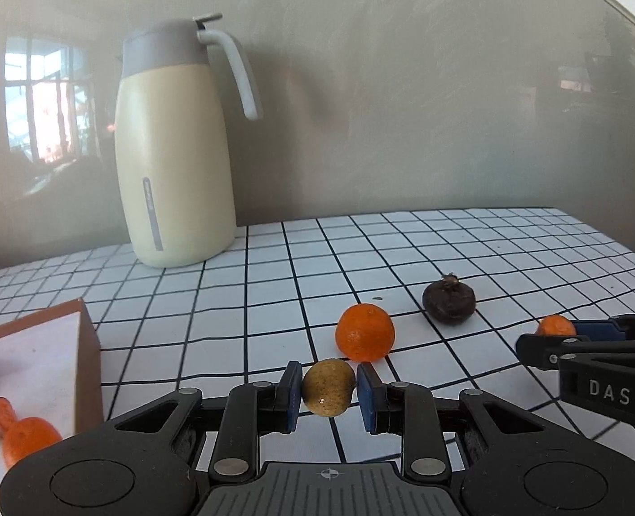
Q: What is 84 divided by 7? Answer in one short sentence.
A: 84 divided by 7 is 12.
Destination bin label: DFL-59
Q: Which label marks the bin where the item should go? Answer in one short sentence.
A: The item should go in the bin labelled DFL-59.
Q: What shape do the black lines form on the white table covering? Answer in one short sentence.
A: The black lines form a grid of squares.
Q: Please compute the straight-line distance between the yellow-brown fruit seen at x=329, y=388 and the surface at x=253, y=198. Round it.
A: Around 40 centimeters
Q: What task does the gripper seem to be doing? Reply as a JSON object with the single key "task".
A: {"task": "picking up small round fruit-like items from the table"}
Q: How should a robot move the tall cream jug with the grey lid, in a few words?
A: Keep it upright, hold the handle.
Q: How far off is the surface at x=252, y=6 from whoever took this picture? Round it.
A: Around 37 centimeters
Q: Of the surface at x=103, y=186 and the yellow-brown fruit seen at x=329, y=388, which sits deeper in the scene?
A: The surface at x=103, y=186
